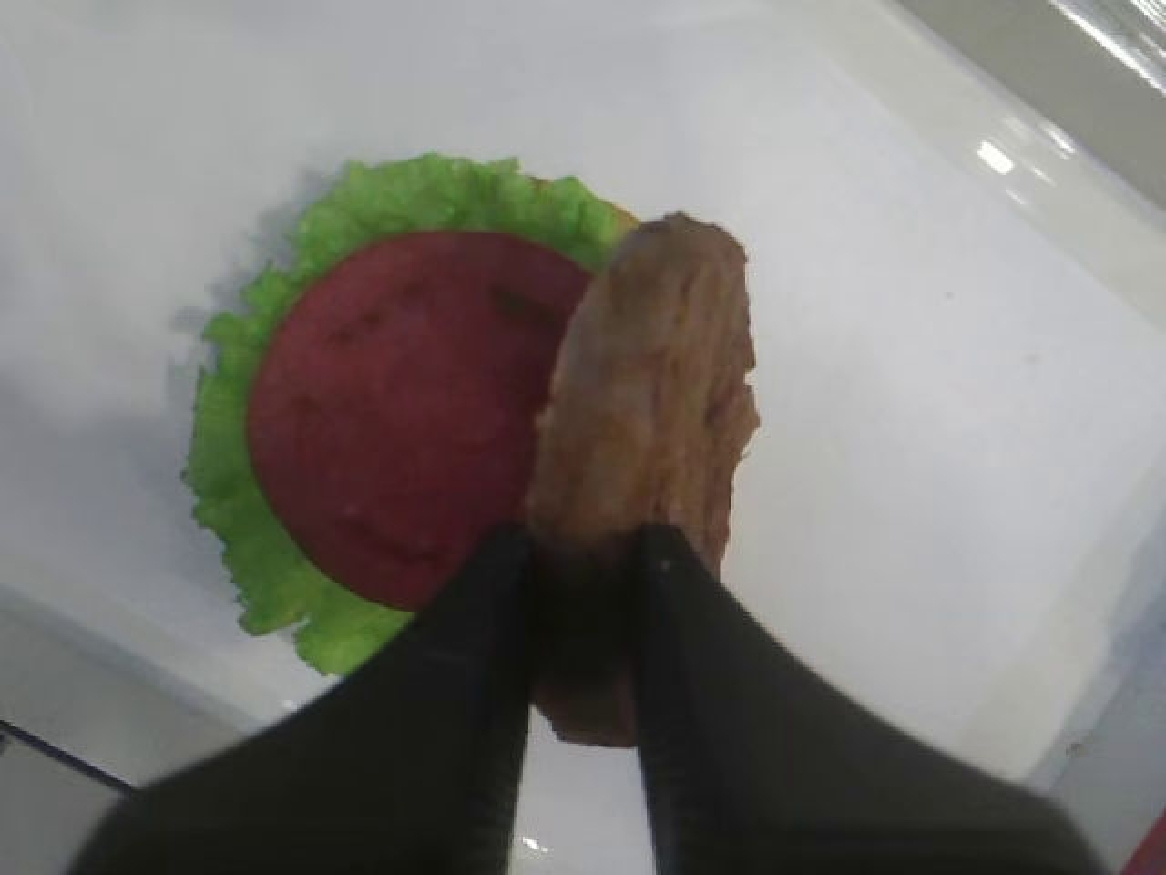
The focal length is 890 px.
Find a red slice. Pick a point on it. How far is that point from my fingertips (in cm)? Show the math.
Where the fingertips would meet: at (584, 592), depth ≈ 12.2 cm
Red slice: at (398, 392), depth ≈ 18.9 cm
Forward = object depth - fingertip depth = 18.9 - 12.2 = 6.7 cm
Right of the fingertips ≈ -4.0 cm
Down from the fingertips ≈ -2.9 cm
Total distance = sqrt(forward^2 + right^2 + down^2) = sqrt(6.7^2 + (-4.0)^2 + (-2.9)^2) = 8.3 cm
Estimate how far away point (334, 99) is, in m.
0.204
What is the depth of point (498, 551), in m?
0.106
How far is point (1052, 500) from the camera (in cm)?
23.8
